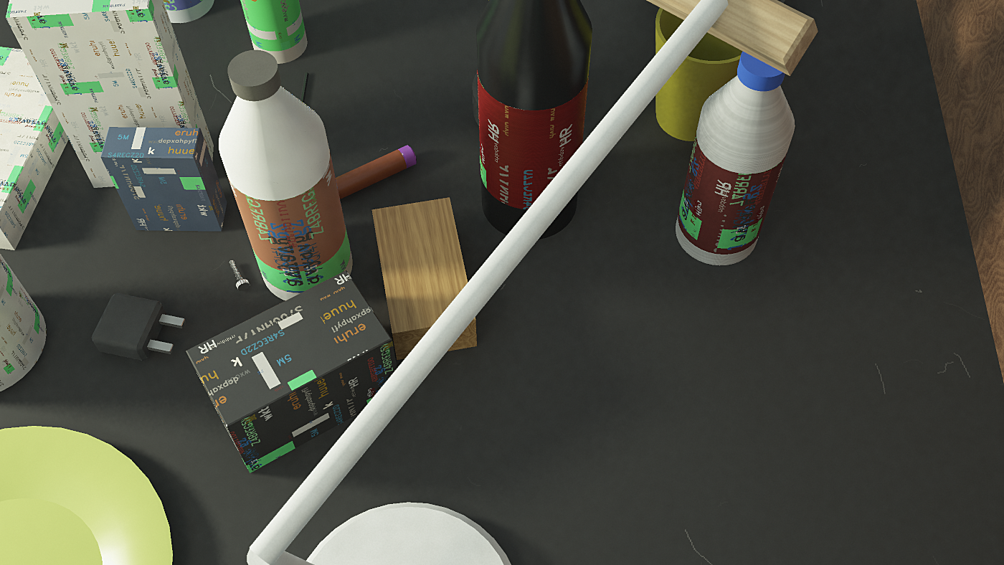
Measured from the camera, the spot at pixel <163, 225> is 84.9 cm away.
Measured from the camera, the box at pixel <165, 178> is 79.9 cm away.
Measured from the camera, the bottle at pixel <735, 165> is 73.6 cm away.
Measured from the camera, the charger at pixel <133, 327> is 78.4 cm away.
